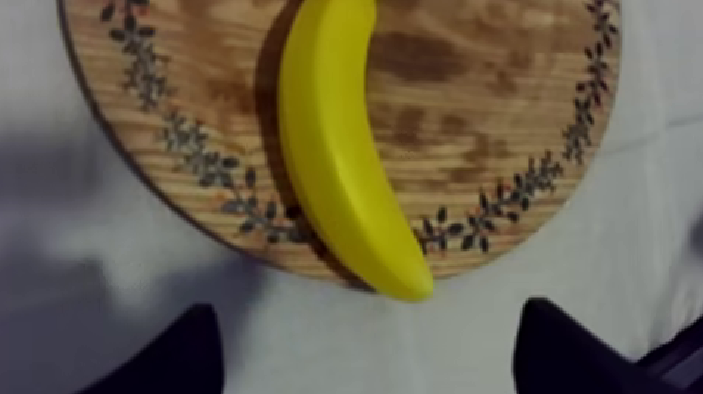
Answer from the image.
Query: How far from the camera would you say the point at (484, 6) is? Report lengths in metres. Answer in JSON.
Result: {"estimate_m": 0.300}
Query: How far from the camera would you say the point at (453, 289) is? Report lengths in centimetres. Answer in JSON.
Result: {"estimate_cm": 30.0}
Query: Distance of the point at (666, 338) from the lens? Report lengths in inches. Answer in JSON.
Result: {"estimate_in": 15.0}
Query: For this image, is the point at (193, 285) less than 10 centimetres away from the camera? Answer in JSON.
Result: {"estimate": false}
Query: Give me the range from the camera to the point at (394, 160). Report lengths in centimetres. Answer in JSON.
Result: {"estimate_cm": 27.7}
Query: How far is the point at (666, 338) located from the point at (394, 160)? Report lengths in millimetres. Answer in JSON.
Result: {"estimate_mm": 274}
